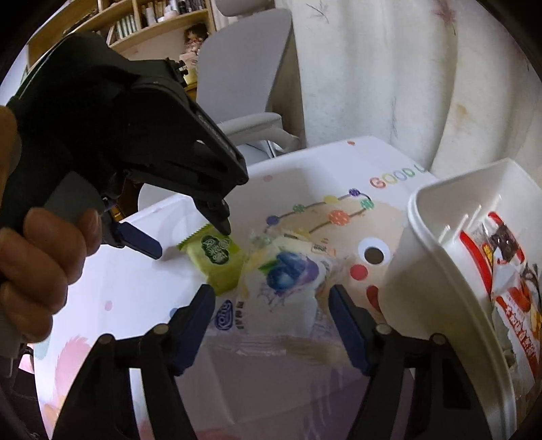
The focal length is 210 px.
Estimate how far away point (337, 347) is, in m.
0.118
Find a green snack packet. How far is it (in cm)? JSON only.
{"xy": [213, 253], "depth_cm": 16.1}
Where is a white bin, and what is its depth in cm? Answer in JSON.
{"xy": [433, 290], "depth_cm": 6.6}
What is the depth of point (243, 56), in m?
0.436
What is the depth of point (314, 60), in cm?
29.7
